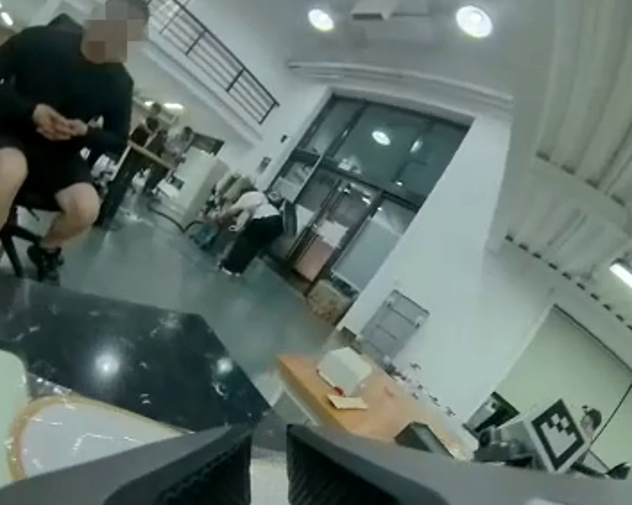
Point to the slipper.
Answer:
[85,436]

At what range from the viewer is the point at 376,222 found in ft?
15.710

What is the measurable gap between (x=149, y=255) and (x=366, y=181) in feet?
13.423

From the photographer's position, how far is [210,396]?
273 millimetres

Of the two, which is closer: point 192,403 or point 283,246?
point 192,403

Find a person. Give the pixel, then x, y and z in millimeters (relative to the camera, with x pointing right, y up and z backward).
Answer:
(49,124), at (-834, 463, -600)

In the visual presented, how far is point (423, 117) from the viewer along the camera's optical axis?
5.064 meters

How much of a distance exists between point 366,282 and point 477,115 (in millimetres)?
3469

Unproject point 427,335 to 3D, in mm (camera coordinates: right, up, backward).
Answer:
(1559, -1108, -3556)

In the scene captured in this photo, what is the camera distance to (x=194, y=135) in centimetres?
596.3

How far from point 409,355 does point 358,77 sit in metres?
5.528

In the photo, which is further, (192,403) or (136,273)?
(136,273)

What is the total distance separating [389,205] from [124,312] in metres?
4.851

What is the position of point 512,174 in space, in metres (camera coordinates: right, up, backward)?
(1.693, 0.701, -2.127)

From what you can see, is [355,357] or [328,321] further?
[328,321]

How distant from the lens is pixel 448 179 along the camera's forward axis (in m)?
4.185

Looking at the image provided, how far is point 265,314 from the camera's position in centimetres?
265.0

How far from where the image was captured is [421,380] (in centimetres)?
335.5

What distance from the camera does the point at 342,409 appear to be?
2.274ft
